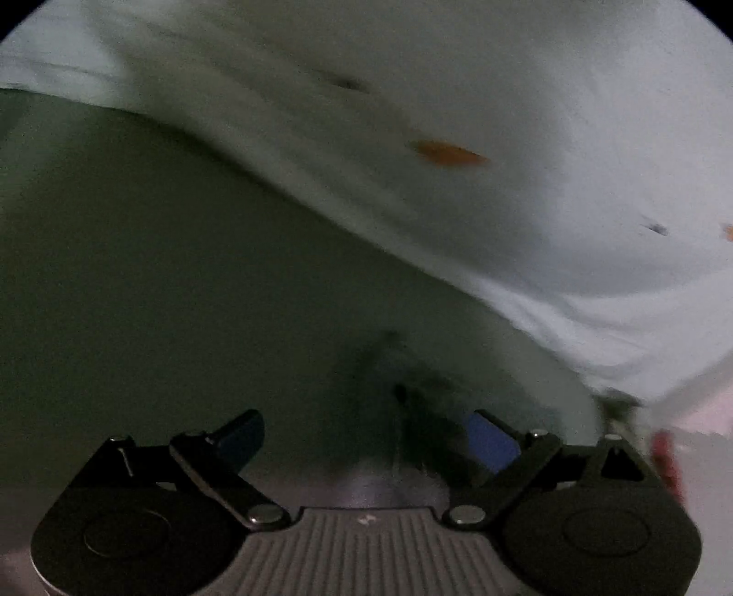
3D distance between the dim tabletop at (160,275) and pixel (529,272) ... 365 mm.
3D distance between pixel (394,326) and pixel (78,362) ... 275 mm.
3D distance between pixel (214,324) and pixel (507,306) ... 346 mm.
